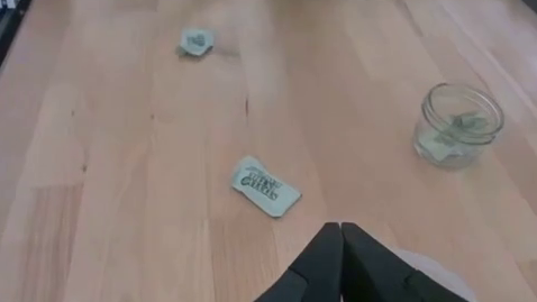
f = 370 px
Between the light green Stevia packet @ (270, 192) and the jar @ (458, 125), the bigger one in real life is the jar.
direction to move the jar to reach the light green Stevia packet, left or right: left
the on-screen vertical direction for getting the light green Stevia packet to the jar is up
